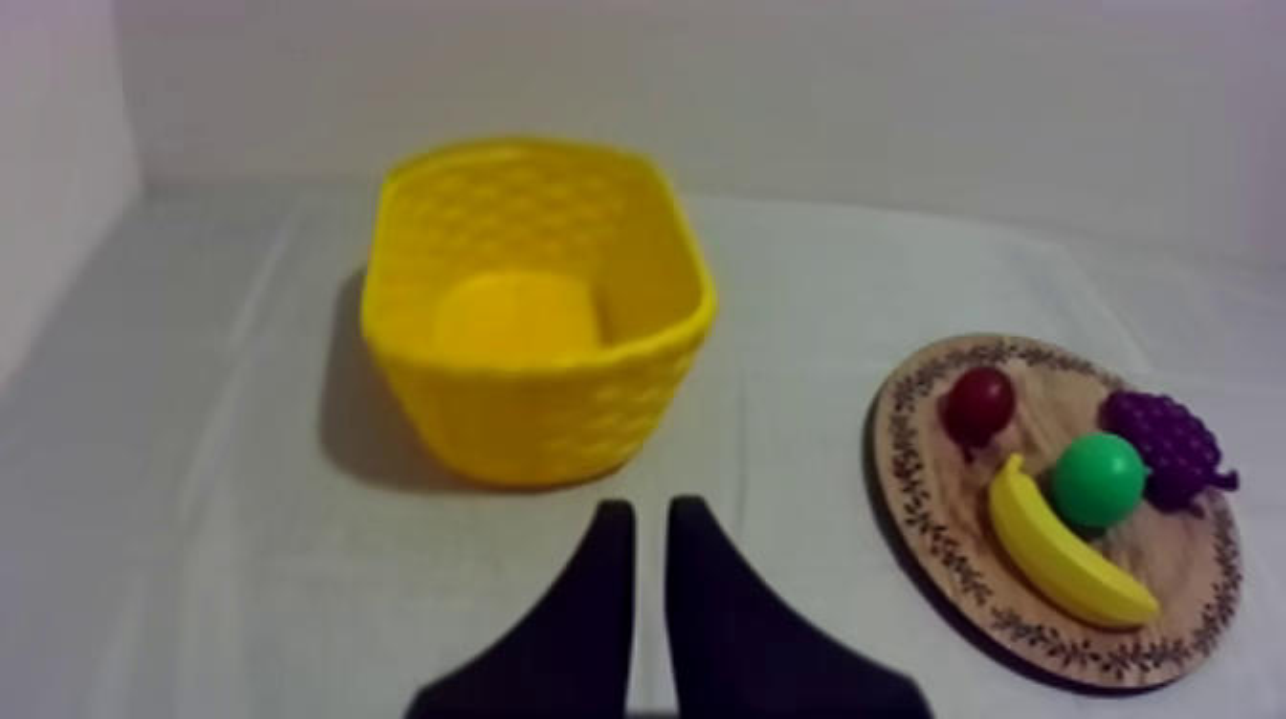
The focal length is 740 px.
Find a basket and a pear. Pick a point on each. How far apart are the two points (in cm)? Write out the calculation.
Basket: pixel (534, 412), depth: about 36.9 cm
Pear: pixel (1097, 479), depth: about 41.7 cm
Offset across the image: about 35.8 cm
Depth offset = 41.7 - 36.9 = 4.8 cm
Straight-line distance = sqrt(offset across the image^2 + depth offset^2) = sqrt(35.8^2 + 4.8^2) = 36.1 cm
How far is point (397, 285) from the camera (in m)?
0.445
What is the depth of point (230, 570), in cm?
36.3
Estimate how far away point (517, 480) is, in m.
0.423
